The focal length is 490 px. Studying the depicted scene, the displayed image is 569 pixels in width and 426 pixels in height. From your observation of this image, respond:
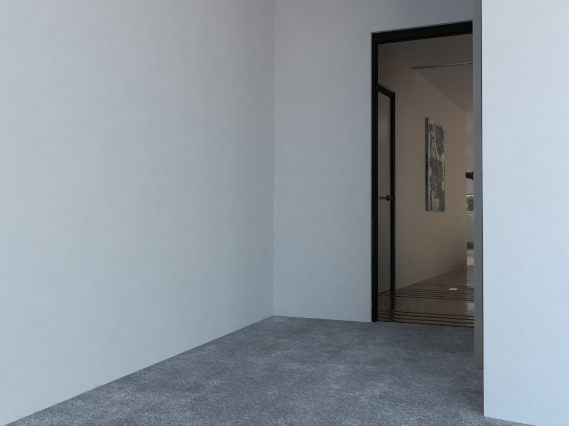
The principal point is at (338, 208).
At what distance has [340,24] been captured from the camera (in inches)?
142

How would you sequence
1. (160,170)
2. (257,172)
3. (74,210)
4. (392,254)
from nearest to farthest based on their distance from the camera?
(74,210)
(160,170)
(257,172)
(392,254)

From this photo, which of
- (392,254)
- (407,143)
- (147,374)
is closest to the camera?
(147,374)

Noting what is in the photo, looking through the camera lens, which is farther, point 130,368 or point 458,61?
point 458,61

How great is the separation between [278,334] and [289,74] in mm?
1936

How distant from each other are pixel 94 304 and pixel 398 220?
3581 millimetres

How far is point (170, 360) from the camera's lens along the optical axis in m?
2.52

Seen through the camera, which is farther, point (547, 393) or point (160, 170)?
point (160, 170)

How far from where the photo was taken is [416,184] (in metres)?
5.77

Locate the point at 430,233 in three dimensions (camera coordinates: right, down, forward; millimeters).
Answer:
(1173, 320, 6226)

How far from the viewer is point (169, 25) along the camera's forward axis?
8.49 feet

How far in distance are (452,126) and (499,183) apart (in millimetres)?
5626

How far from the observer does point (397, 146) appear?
206 inches

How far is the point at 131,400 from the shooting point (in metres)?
1.95

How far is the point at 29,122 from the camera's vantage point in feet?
5.96

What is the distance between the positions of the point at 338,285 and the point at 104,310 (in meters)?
1.76

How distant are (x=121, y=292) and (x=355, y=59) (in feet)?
7.48

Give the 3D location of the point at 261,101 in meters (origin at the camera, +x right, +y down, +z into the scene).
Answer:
(-0.56, -0.78, 3.56)

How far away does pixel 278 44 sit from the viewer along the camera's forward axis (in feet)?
12.4

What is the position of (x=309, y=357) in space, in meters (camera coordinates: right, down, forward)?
(-0.15, 0.79, 2.58)

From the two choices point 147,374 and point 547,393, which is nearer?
point 547,393

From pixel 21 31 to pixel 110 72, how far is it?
43 centimetres

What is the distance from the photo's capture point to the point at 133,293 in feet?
7.61
